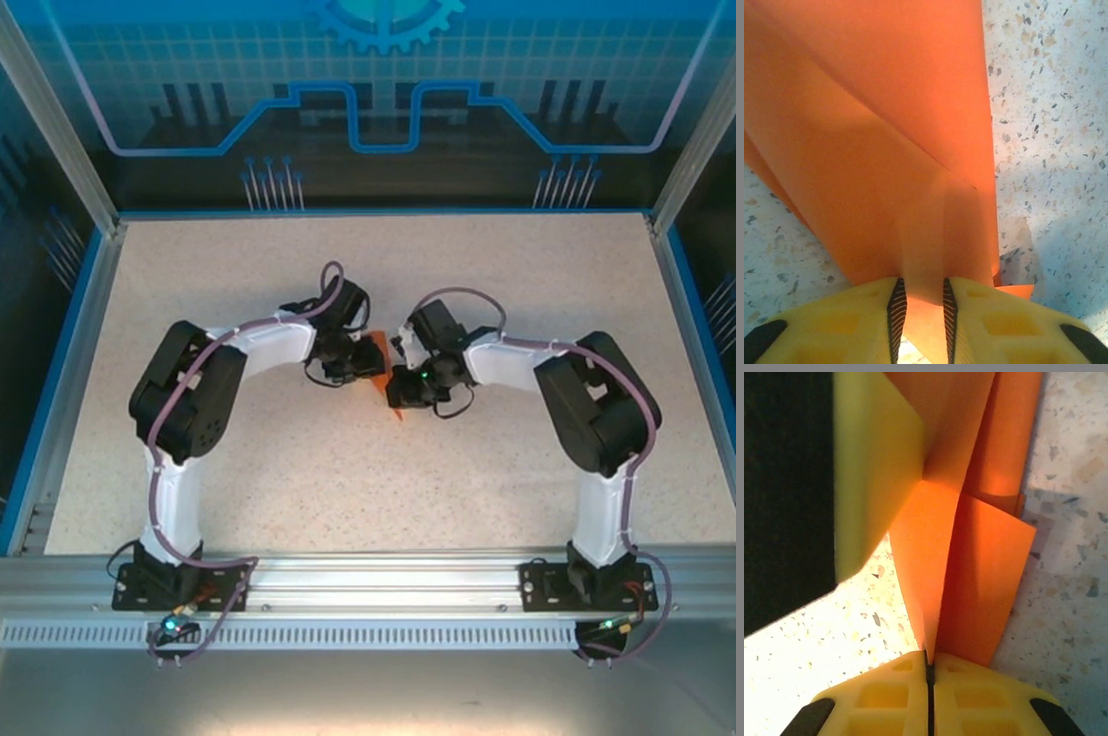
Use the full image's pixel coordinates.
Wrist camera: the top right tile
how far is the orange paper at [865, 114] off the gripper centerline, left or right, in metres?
left 0.014 metres
